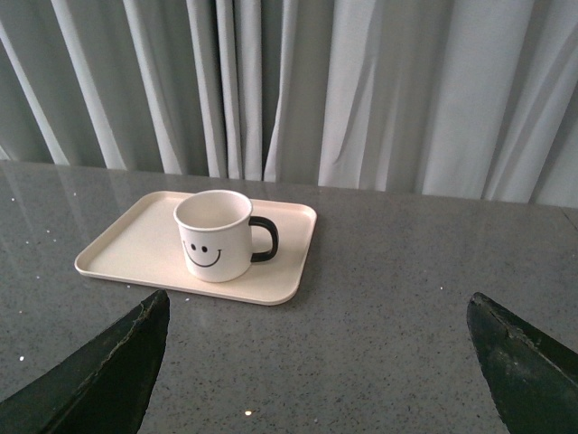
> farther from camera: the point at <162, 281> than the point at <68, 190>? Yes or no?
no
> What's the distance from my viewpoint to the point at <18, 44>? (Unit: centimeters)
~63.7 cm
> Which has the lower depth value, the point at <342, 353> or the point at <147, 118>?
the point at <342, 353>
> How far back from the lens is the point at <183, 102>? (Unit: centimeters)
~67.2 cm
